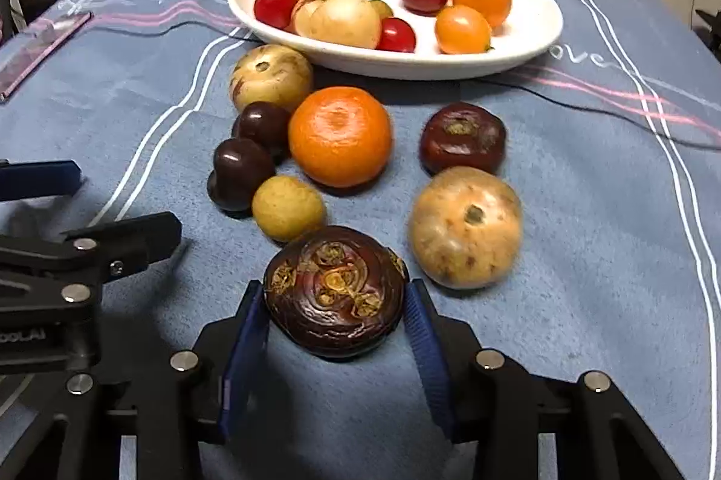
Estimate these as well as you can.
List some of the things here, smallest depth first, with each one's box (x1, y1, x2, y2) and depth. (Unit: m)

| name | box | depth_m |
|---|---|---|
| beige round fruit | [409, 167, 522, 289] | 0.118 |
| beige round fruit | [251, 175, 326, 243] | 0.133 |
| beige round fruit | [228, 45, 312, 114] | 0.176 |
| small orange tomato | [435, 5, 491, 54] | 0.193 |
| red cherry tomato | [376, 17, 416, 53] | 0.196 |

